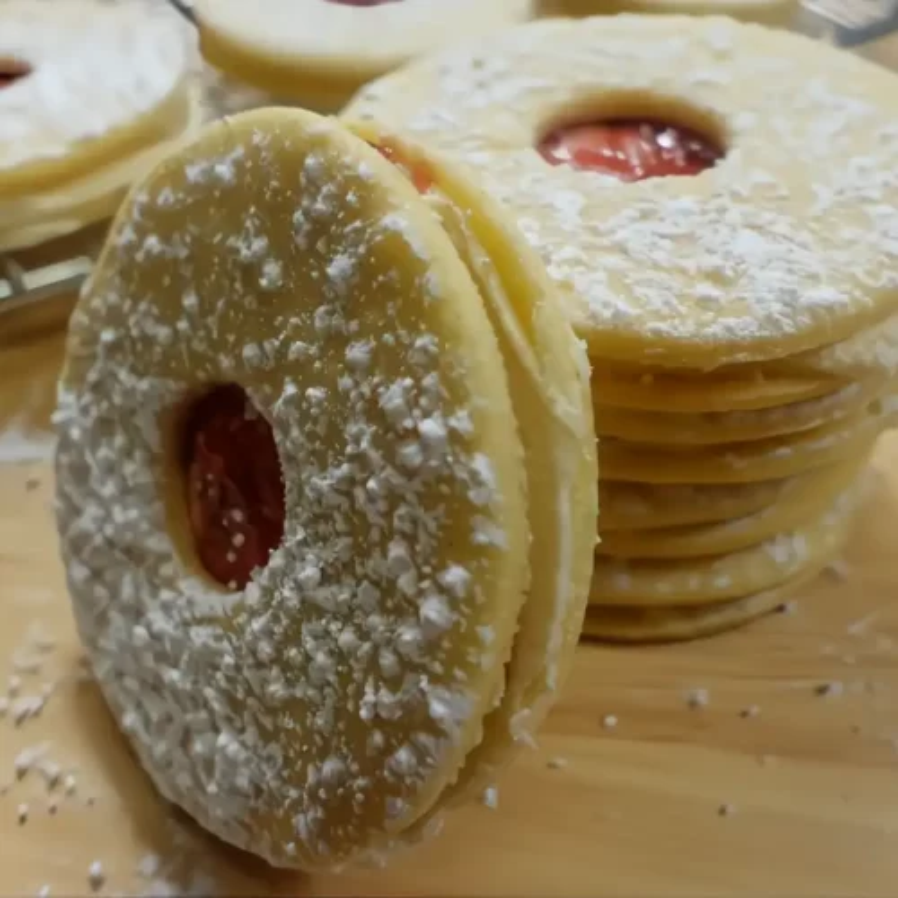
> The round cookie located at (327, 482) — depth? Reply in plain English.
The distance between the lens and the round cookie located at (327, 482) is 6.0 inches.
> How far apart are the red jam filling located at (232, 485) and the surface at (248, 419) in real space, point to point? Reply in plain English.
Going straight from the red jam filling located at (232, 485) to the surface at (248, 419) covers 0.3 inches.
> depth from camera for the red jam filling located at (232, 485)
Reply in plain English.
The z-distance from the camera to the red jam filling located at (232, 485) is 6.8 inches.
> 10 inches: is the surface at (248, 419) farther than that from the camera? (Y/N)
N
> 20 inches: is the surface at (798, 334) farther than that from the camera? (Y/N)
N
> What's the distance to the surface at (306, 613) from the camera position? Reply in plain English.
The distance between the lens and the surface at (306, 613) is 6.1 inches.
